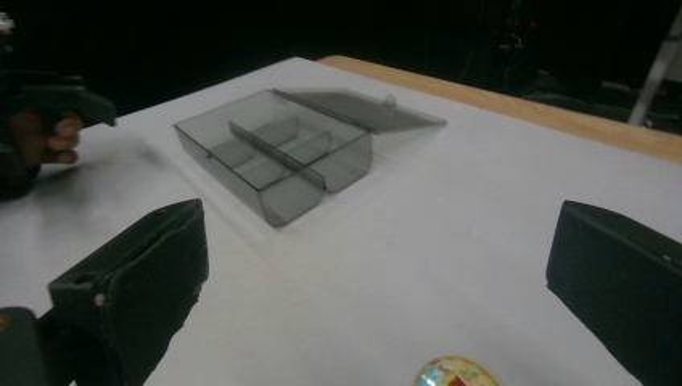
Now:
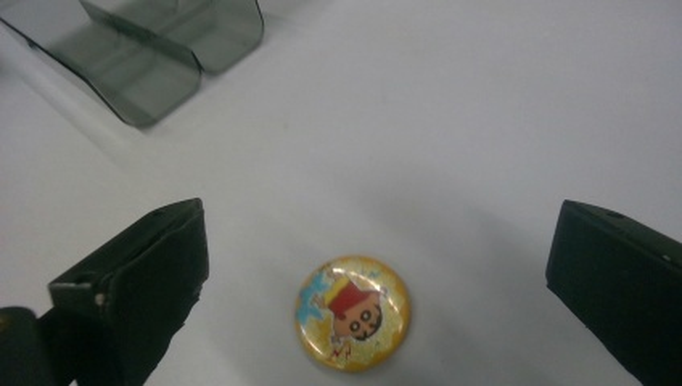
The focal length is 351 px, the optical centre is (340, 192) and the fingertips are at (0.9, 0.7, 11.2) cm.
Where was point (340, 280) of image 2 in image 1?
[449, 374]
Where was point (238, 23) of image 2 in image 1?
[349, 156]
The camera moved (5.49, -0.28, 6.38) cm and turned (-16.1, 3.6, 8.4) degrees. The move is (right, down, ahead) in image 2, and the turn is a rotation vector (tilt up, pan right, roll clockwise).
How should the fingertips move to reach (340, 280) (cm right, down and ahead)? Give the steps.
In image 1: (449, 374)
Lens distortion: small
Without the rotation = (449, 374) rotated by (16.1, -3.6, -8.4) degrees = (433, 247)
Disparity in x = 433 − 340 = 93 px
Pixels from centre = 433 − 340 = 93 px
Depth = (focal length × move right − pixels from centre × move ahead) ÷ disparity = (351 × 5.49 − 93 × 6.38) ÷ 93 = (1926.99 − 593.34) ÷ 93 = 1333.65 ÷ 93 = 14.3 cm
Right of the camera = (x − centre x) × depth ÷ focal length = (340 − 340) × 14.3 ÷ 351 = 0.0 cm
Down from the camera = (y − centre y) × depth ÷ focal length = (280 − 192) × 14.3 ÷ 351 = 3.6 cm
Offset = (right, down, depth) − fingertips = (0.0, 3.6, 14.3) − (0.9, 0.7, 11.2) = (-0.9, 2.9, 3.1) cm
Between the fingers? no
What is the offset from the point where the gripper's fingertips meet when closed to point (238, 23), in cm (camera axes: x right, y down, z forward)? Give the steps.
In image 1: (349, 156)
Lens distortion: small
Without the rotation = (349, 156) rotated by (16.1, -3.6, -8.4) degrees = (313, 51)
Disparity in x = 313 − 238 = 75 px
Pixels from centre = 313 − 340 = -27 px
Depth = (focal length × move right − pixels from centre × move ahead) ÷ disparity = (351 × 5.49 − (-27) × 6.38) ÷ 75 = (1926.99 − (-172.26)) ÷ 75 = 2099.25 ÷ 75 = 28.0 cm
Right of the camera = (x − centre x) × depth ÷ focal length = (238 − 340) × 28.0 ÷ 351 = -8.1 cm
Down from the camera = (y − centre y) × depth ÷ focal length = (23 − 192) × 28.0 ÷ 351 = -13.5 cm
Offset = (right, down, depth) − fingertips = (-8.1, -13.5, 28.0) − (0.9, 0.7, 11.2) = (-9.0, -14.2, 16.8) cm
Between the fingers? no
